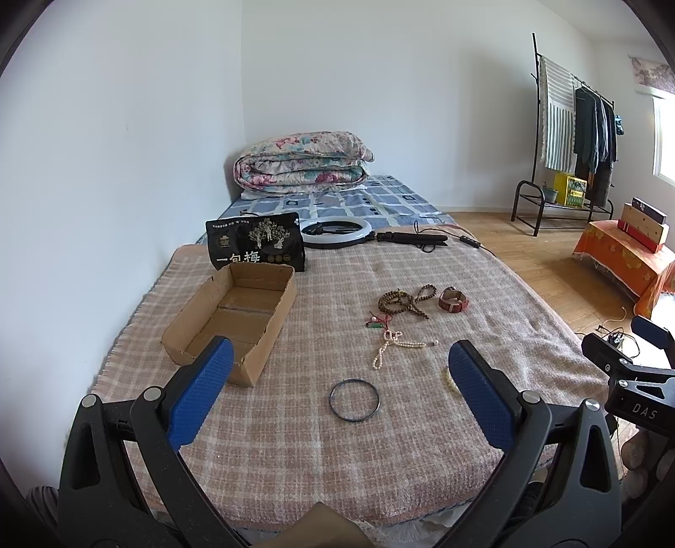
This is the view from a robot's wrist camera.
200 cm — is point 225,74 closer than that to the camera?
Yes

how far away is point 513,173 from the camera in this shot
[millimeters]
Looks like 1863 mm.

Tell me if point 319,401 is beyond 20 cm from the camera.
Yes

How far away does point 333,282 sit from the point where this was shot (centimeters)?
58.3 cm from the camera.

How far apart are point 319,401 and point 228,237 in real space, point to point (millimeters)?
About 433 mm, straight-line.

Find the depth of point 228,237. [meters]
It's roughly 0.583 m from the lens.

